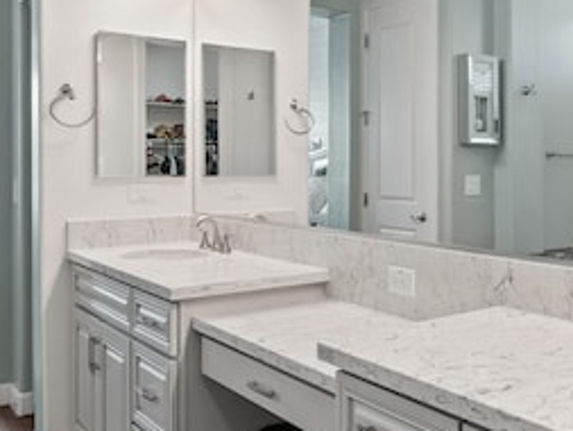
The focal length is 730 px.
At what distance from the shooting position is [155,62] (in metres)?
3.53

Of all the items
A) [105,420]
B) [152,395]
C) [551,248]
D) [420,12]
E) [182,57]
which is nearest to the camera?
[551,248]

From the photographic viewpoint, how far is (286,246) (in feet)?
9.44

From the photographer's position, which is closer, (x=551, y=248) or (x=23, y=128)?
(x=551, y=248)

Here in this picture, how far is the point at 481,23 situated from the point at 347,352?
37.0 inches

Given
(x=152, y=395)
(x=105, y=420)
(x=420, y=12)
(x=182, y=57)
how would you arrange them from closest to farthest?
(x=420, y=12), (x=152, y=395), (x=105, y=420), (x=182, y=57)

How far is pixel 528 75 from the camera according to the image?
1668mm

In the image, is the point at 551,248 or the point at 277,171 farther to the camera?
the point at 277,171

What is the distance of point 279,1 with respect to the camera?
9.51 ft

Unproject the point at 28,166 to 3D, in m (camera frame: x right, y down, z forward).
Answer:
(-1.19, -0.23, 3.72)

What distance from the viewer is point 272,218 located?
9.97ft

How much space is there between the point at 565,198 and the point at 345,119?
3.11 ft

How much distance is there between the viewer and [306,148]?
105 inches

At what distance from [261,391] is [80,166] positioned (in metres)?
1.80

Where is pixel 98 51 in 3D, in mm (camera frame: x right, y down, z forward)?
(-807, -729, 3440)

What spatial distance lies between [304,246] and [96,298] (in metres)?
0.89

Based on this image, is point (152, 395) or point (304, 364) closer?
point (304, 364)

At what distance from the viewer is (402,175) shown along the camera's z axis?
7.01 ft

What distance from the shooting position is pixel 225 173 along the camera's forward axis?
3406 mm

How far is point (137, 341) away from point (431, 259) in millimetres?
1113

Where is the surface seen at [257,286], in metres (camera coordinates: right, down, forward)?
(-0.09, 0.24, 2.47)

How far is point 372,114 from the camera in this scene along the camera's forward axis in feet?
7.38

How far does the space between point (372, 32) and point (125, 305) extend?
1.31 meters
